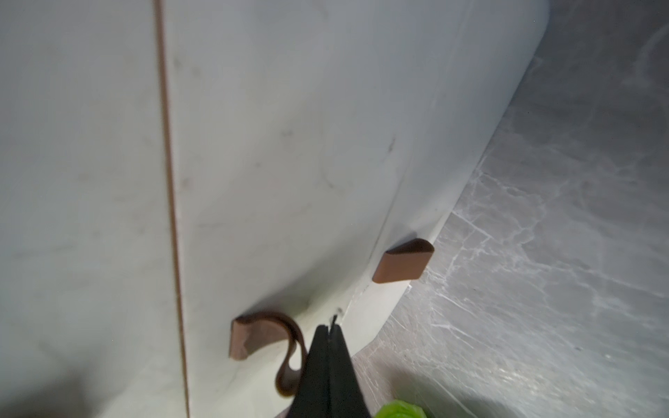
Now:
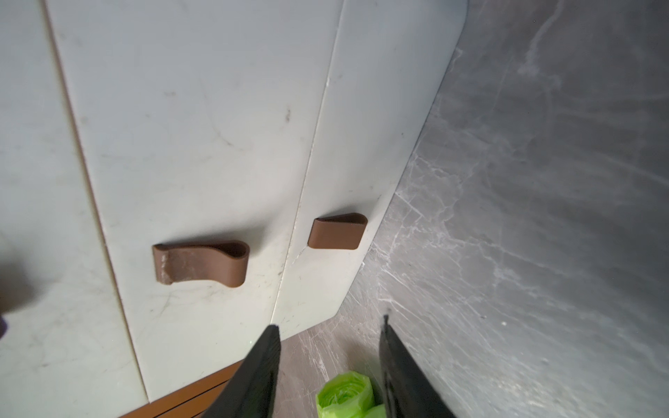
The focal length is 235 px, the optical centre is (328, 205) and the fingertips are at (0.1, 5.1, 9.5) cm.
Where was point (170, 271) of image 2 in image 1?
[248, 344]
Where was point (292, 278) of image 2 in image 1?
[351, 316]
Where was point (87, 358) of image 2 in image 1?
out of view
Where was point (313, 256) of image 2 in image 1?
[373, 290]
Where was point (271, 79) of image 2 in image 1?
[388, 104]
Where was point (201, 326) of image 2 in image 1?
[260, 389]
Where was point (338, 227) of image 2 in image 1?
[406, 259]
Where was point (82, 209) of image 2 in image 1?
[165, 299]
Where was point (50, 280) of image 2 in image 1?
[112, 394]
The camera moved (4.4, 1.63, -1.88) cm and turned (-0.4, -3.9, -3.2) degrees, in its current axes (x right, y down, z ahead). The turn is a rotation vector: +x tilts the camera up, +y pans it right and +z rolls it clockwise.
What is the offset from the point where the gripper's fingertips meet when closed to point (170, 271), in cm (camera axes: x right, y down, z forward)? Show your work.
Same point in image 1: (248, 344)
Lens distortion: small
Corrected for the turn = (248, 344) rotated by (0.4, 3.9, 3.2) degrees = (258, 335)
Parallax in x = 258 - 170 = 88 px
Pixels from centre = 258 - 328 = -70 px
Depth = (focal length * move right - pixels from centre * move ahead) / parallax = (235 * 4.4 - (-70) * (-1.88)) / 88 = (1034 - 131.6) / 88 = 902.4 / 88 = 10.3 cm
Right of the camera ≈ -7.0 cm
Down from the camera ≈ 2.7 cm
From the fingertips = (right, down, depth) - fingertips = (-7.0, 2.7, 10.3) - (0.1, 5.1, 9.5) = (-7.1, -2.4, 0.8) cm
Between the fingers? no
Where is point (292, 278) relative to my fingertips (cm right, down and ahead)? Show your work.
Same point in image 1: (351, 316)
Lens distortion: small
Corrected for the turn = (351, 316) rotated by (0.4, 3.9, 3.2) degrees = (361, 316)
Parallax in x = 361 - 292 = 69 px
Pixels from centre = 361 - 328 = 33 px
Depth = (focal length * move right - pixels from centre * move ahead) / parallax = (235 * 4.4 - 33 * (-1.88)) / 69 = (1034 - (-62.04)) / 69 = 1096.04 / 69 = 15.9 cm
Right of the camera ≈ -2.4 cm
Down from the camera ≈ 4.6 cm
From the fingertips = (right, down, depth) - fingertips = (-2.4, 4.6, 15.9) - (0.1, 5.1, 9.5) = (-2.5, -0.5, 6.4) cm
Between the fingers? no
